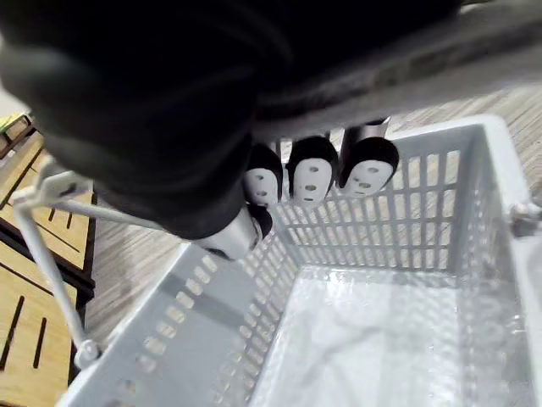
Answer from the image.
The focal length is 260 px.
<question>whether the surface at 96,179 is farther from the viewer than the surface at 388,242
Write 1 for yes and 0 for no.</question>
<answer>0</answer>
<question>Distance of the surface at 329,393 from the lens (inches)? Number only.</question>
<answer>10.8</answer>
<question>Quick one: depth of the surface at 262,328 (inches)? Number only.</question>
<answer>12.5</answer>
